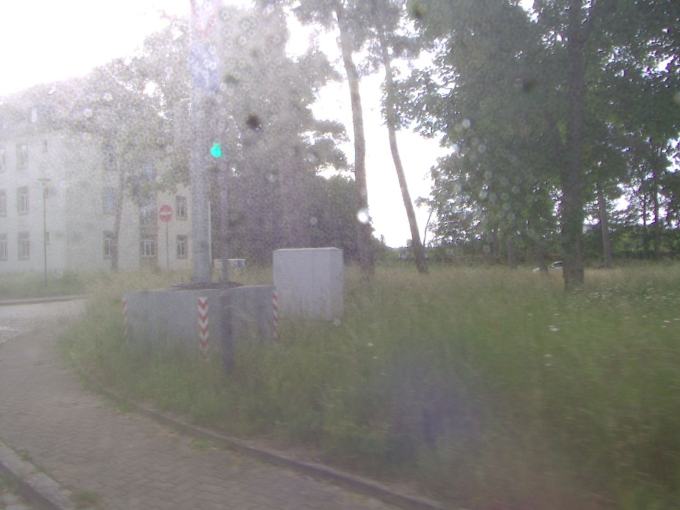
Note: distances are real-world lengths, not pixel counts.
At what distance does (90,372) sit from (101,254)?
41.5 m

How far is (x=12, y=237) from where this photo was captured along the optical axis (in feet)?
151

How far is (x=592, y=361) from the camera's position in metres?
3.93

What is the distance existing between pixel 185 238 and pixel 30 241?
1384cm

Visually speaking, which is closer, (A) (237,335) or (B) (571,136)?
(A) (237,335)

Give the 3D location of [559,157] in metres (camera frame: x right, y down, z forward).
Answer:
(6.17, -2.64, 16.36)

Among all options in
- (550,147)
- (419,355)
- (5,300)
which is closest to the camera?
(419,355)

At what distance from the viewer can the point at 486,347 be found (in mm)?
4915

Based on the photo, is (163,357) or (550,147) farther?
(550,147)

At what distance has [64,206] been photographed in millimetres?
42919

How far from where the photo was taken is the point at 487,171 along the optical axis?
1794 centimetres

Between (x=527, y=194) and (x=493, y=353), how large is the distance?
1469cm

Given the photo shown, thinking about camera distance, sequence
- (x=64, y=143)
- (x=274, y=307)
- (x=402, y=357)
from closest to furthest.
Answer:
(x=402, y=357), (x=274, y=307), (x=64, y=143)

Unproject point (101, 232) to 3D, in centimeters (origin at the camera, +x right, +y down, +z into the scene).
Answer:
(-1932, -170, 4547)

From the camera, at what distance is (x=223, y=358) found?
17.6ft

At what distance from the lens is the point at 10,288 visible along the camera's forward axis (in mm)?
25956

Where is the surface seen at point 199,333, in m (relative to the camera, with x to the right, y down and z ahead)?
(-1.59, 0.87, 6.40)

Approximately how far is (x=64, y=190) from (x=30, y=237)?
17.6 ft

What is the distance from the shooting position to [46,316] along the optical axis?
1743cm

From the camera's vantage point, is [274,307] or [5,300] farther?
[5,300]

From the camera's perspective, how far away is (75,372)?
766 cm

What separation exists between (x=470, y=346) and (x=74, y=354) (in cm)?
692

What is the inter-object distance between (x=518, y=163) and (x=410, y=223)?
15.8 meters
